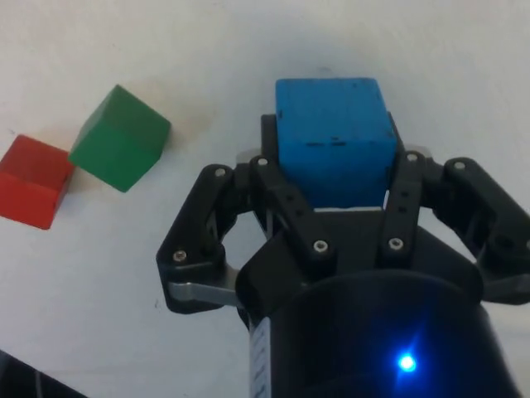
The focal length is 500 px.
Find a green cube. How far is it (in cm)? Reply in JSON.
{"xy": [122, 138], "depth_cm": 35.9}
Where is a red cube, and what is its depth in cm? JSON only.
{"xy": [36, 169], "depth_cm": 40.1}
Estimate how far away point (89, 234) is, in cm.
49.7
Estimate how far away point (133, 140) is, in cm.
36.3
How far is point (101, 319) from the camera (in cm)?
59.5
